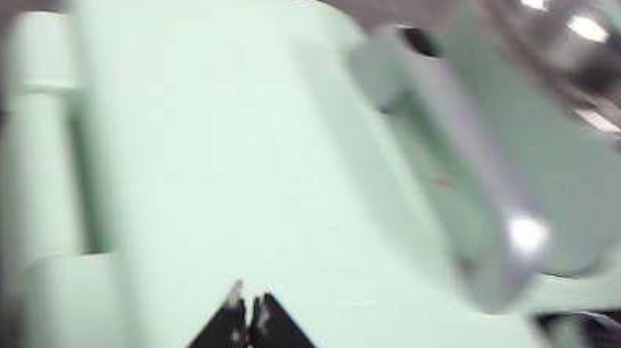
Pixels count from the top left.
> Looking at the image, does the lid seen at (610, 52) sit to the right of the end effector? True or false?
true
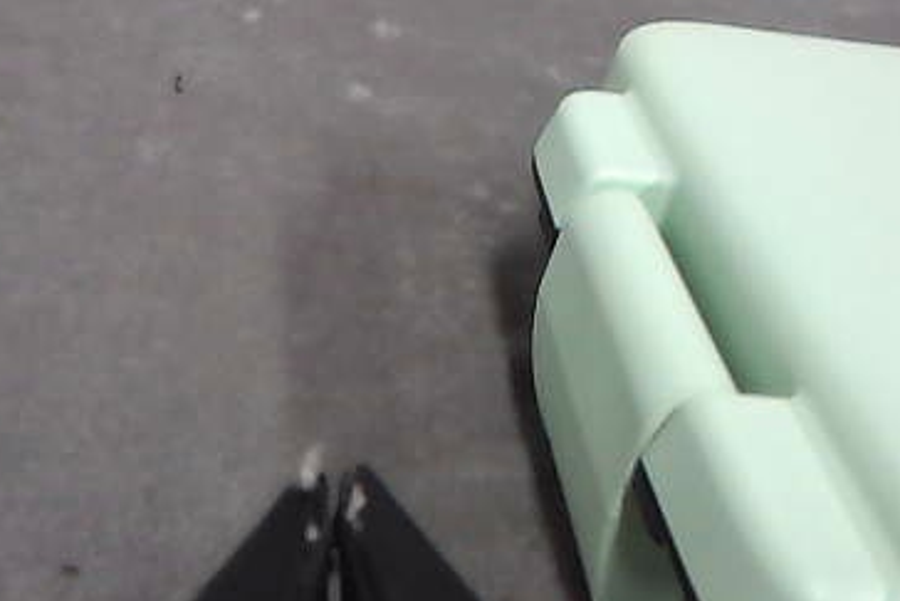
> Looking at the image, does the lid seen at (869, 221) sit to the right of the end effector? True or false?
true
